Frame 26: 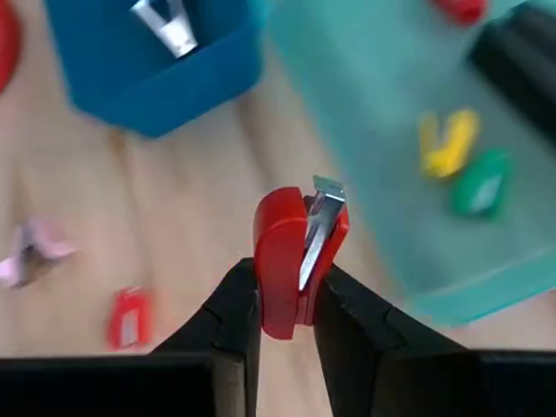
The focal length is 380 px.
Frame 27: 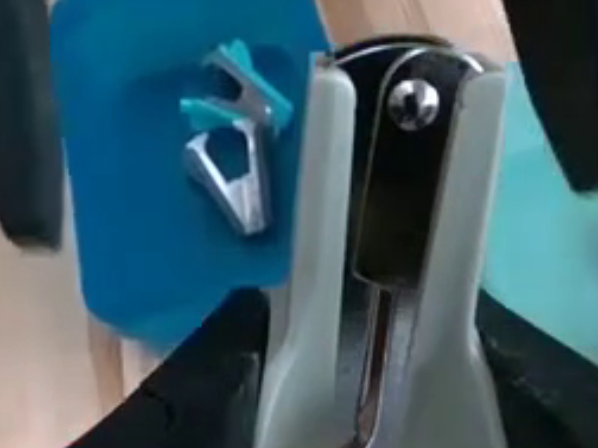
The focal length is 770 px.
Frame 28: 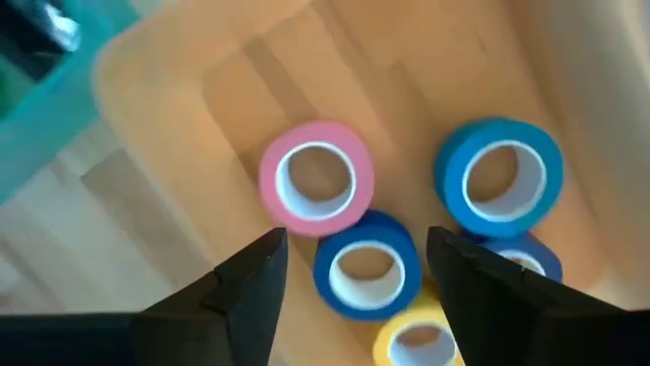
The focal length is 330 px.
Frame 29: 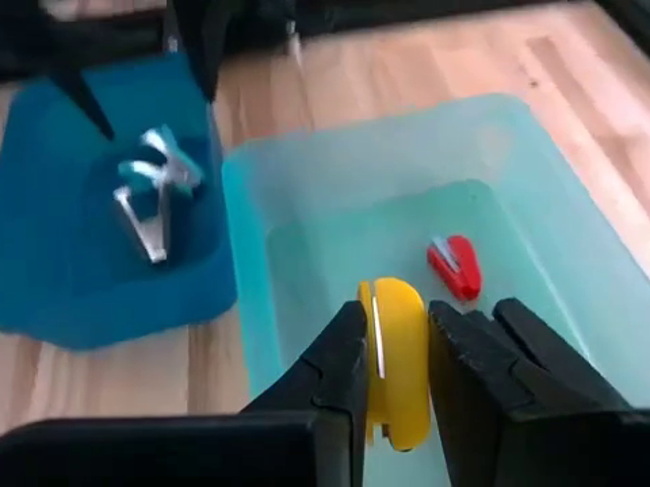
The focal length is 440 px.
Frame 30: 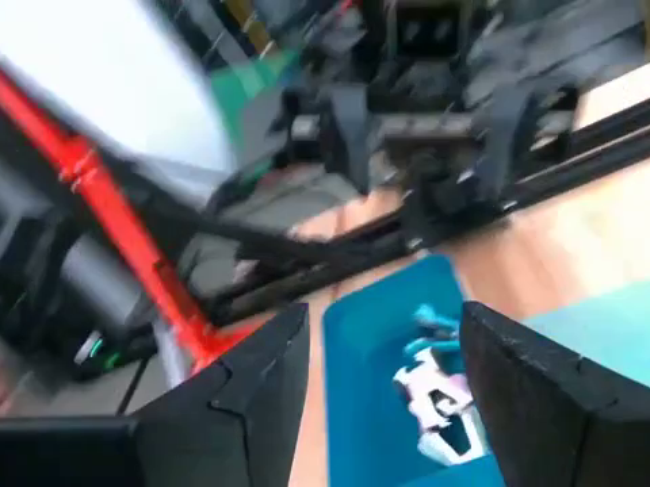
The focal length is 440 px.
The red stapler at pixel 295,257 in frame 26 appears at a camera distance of 9cm.
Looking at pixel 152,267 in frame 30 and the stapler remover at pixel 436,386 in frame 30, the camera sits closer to the stapler remover at pixel 436,386 in frame 30.
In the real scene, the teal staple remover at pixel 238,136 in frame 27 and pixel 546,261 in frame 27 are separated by 16cm, point to point.
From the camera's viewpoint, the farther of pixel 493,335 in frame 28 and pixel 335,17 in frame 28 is pixel 335,17 in frame 28.
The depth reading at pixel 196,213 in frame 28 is 21cm.
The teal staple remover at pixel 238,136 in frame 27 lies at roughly 39cm from the camera.
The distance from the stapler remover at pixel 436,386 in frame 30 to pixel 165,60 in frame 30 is 261cm.
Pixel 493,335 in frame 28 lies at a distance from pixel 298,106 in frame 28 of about 15cm.
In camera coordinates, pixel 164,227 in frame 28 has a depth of 21cm.
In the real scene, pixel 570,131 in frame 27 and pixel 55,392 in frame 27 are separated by 32cm, point to point.
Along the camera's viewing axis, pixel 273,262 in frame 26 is 9cm out.
